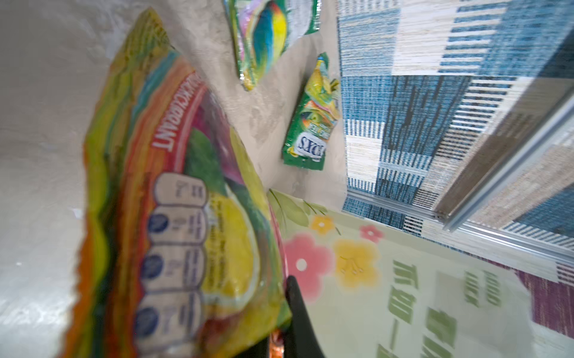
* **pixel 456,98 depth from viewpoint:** 43.9 cm.
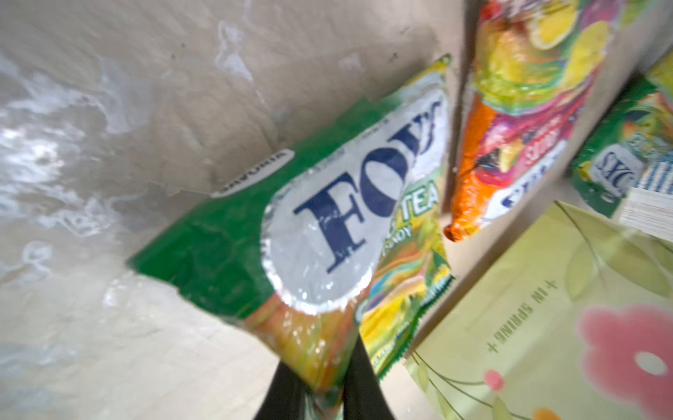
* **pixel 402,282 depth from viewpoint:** 13.3 cm.
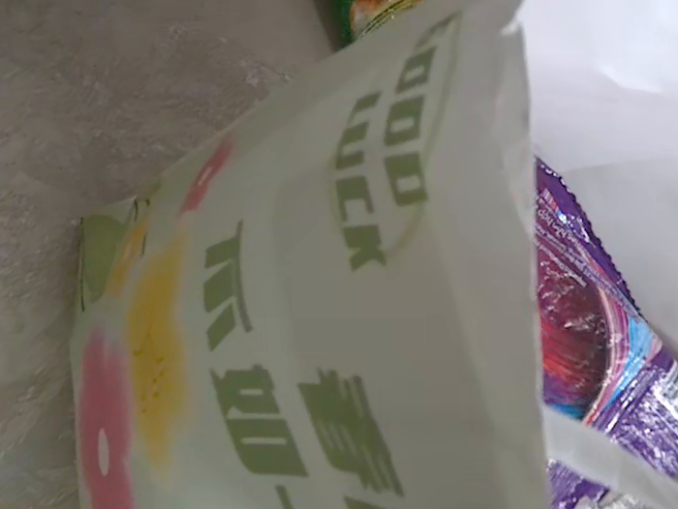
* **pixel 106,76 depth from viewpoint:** 33.6 cm.
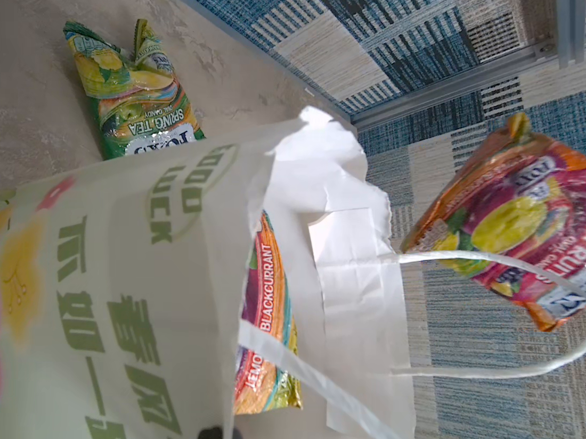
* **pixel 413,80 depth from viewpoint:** 84.4 cm.
